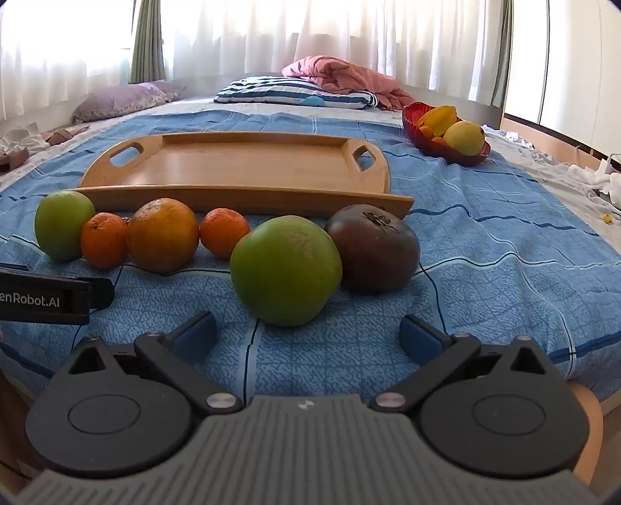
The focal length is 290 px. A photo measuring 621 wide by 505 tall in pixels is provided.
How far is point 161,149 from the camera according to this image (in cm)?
42.1

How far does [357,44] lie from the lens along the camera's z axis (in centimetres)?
142.6

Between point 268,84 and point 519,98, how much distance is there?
4.571ft

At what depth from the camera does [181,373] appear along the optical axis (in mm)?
65

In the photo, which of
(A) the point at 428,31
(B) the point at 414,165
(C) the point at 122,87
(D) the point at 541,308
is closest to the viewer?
(D) the point at 541,308

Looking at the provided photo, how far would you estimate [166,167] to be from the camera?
34.8 cm

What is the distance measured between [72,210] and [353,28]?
1.819m

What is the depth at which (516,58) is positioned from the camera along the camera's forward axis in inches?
42.98

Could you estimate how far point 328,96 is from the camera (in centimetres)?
109.1

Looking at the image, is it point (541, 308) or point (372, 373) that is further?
point (541, 308)

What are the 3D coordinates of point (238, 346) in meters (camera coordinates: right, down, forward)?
(-0.034, 0.050, 0.137)

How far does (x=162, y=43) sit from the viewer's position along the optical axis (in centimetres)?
132.5

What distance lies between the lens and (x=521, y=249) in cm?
21.7

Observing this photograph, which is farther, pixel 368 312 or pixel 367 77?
pixel 367 77

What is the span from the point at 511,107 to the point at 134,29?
2.331 m

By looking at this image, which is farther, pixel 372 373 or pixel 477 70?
pixel 477 70

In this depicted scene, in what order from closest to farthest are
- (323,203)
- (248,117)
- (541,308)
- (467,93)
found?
(541,308) → (323,203) → (248,117) → (467,93)

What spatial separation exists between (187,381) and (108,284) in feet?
0.409

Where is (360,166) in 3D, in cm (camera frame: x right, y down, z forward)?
(7.2, -11.0, 38.0)

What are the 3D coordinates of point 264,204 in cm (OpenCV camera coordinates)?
(-3.8, -3.8, 25.4)

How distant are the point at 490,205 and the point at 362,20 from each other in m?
1.655

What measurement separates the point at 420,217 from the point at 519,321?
15.3cm

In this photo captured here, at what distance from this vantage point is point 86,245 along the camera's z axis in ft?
0.537
